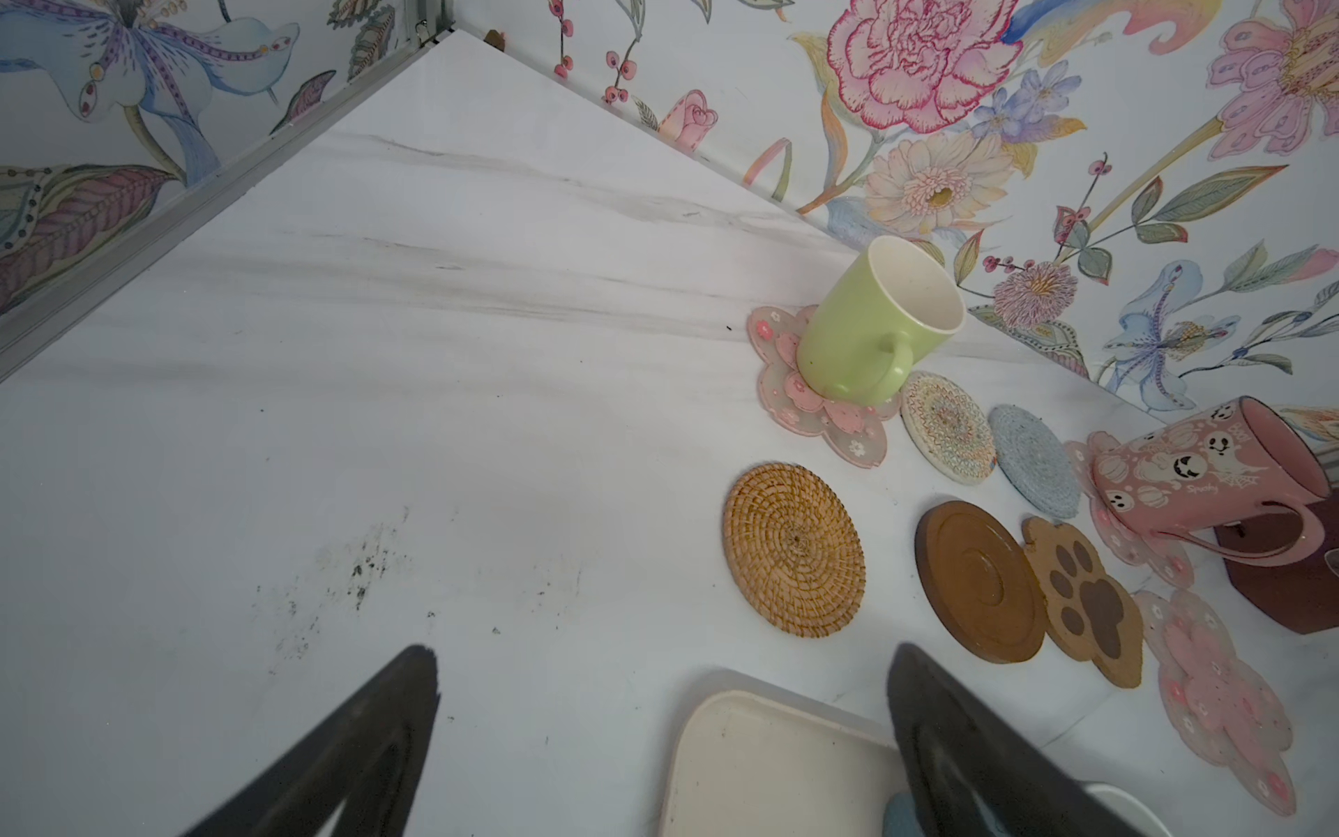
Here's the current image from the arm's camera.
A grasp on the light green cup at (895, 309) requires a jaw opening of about 7.6 centimetres.
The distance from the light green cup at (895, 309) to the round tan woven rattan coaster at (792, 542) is 15.5 centimetres.
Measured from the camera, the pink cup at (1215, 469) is 39.3 centimetres away.
